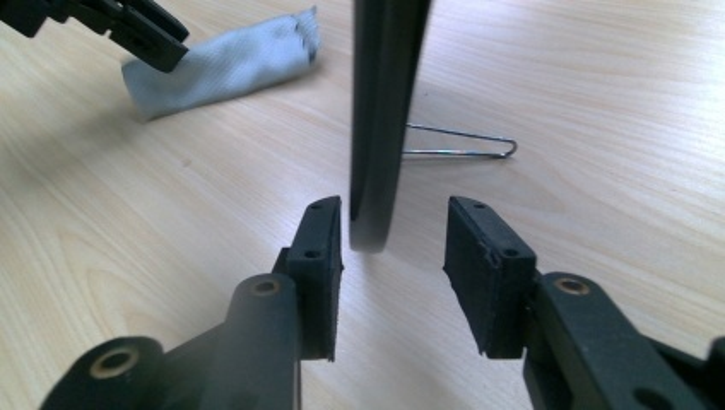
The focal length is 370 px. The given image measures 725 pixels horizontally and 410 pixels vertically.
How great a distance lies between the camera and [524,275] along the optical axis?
7.2 cm

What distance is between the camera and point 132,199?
0.228m

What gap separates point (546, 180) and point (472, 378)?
0.353 ft

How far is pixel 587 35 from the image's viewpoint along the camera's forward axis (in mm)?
256

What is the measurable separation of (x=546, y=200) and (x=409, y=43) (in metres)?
0.142

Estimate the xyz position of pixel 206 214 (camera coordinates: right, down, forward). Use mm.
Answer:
(-89, 6, 212)

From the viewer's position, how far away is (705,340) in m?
0.141

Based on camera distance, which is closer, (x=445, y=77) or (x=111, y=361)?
(x=111, y=361)

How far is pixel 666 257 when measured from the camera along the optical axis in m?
0.162

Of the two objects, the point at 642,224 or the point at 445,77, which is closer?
the point at 642,224

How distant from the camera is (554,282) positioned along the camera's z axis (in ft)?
0.226

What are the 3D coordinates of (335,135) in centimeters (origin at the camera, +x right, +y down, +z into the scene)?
(-1.6, -4.3, 23.3)

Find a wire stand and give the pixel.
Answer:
(465,146)

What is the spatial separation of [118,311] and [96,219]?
0.070m

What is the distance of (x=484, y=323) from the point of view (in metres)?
0.078

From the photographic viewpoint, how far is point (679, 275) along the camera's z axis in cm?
15.6

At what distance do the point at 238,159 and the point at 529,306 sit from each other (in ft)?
0.662

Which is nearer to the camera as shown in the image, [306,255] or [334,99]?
[306,255]
